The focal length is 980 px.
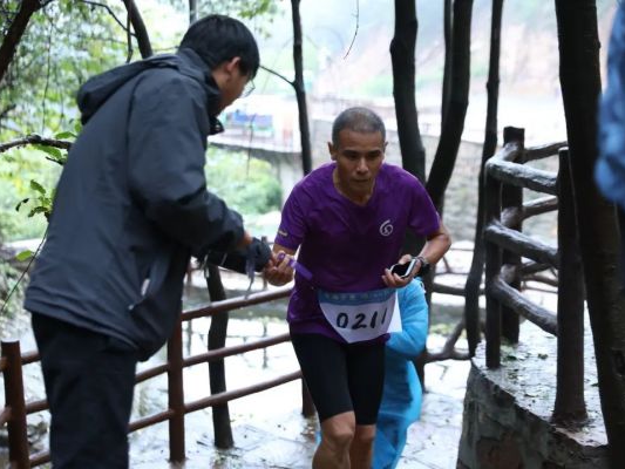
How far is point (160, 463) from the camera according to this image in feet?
18.6

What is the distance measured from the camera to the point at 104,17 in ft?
33.8

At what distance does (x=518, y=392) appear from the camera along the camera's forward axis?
4.21 meters

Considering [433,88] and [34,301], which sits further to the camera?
[433,88]

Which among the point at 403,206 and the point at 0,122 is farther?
the point at 0,122

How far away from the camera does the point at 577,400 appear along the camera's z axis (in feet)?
12.5

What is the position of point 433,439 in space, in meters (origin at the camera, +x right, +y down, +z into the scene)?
(0.75, 1.27, 6.11)

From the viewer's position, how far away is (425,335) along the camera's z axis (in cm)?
434

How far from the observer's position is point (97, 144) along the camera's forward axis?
2574 millimetres

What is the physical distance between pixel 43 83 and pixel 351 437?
744cm

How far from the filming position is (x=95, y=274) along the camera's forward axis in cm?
248

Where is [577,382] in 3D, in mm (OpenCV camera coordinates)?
(1026, 574, 3791)

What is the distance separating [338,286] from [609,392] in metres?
1.07

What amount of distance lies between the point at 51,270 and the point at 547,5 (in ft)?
97.2

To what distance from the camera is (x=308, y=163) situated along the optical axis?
7.01 m

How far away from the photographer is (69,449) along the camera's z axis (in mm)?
2564

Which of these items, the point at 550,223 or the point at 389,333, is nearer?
the point at 389,333

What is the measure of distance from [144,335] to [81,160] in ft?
1.61

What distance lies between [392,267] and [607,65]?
2.11 metres

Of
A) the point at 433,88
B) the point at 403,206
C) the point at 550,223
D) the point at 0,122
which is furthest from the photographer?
the point at 433,88

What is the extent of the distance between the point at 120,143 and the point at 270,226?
60.2 ft

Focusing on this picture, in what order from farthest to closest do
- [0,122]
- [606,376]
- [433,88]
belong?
[433,88] > [0,122] > [606,376]

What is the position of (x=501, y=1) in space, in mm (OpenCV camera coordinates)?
(1386, -1709, 7193)
